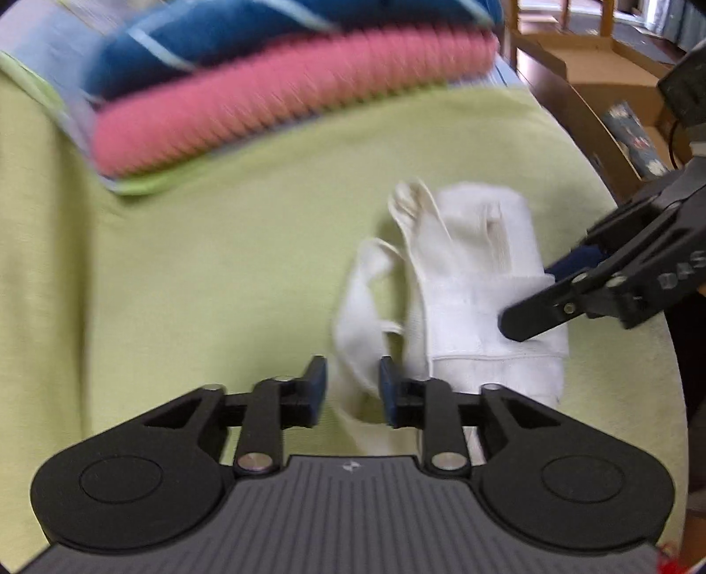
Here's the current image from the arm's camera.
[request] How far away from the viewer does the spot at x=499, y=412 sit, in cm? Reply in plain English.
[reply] The range from the camera to the spot at x=499, y=412 is 7.7 centimeters.
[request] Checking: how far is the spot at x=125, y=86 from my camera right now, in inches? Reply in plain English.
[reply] The spot at x=125, y=86 has a depth from the camera of 10.1 inches.
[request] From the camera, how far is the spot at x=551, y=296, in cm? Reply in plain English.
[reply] The range from the camera to the spot at x=551, y=296 is 13.3 centimeters.
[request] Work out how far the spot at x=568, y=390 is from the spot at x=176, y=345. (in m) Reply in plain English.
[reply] Straight-line distance, the spot at x=568, y=390 to the spot at x=176, y=345: 0.303 meters.
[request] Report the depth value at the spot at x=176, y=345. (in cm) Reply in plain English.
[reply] The spot at x=176, y=345 sits 25.5 centimeters from the camera.
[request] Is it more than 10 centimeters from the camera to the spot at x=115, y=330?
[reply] yes
